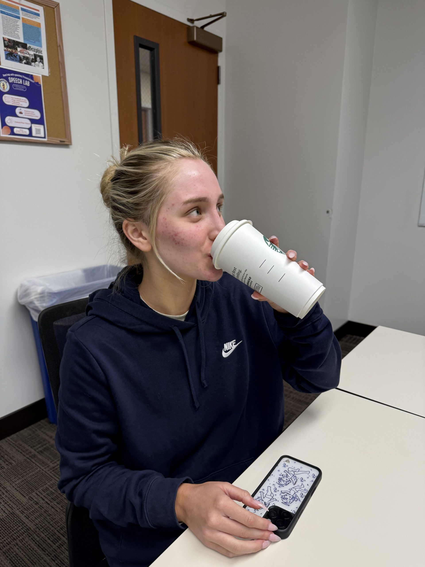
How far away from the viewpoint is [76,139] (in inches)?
80.5

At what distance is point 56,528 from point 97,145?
1808 mm

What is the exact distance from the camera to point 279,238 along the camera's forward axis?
115 inches

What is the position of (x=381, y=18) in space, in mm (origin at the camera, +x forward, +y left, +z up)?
(2635, -1138, 1776)

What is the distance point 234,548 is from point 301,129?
103 inches

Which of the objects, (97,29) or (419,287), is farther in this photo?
(419,287)

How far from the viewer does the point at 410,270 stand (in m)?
2.81

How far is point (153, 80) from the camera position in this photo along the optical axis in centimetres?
243

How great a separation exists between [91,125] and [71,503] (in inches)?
74.1

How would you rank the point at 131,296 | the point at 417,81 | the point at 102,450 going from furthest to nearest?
the point at 417,81
the point at 131,296
the point at 102,450

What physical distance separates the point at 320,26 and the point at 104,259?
1.97 m

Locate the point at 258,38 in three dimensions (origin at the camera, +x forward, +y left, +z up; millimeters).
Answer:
(2744, -323, 1714)

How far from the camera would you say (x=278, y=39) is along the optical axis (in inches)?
105

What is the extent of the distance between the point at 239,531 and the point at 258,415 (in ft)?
1.41

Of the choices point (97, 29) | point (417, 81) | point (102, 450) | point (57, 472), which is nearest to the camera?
point (102, 450)

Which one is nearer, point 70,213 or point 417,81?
point 70,213

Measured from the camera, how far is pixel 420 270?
277 cm

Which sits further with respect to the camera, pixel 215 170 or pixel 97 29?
pixel 215 170

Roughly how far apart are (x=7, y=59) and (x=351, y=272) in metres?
2.58

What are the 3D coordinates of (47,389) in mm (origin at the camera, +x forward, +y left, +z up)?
(2043, 861, -549)

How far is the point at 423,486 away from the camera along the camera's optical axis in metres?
0.69

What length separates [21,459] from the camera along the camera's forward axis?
6.02 ft

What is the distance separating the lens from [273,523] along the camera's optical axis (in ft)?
2.02
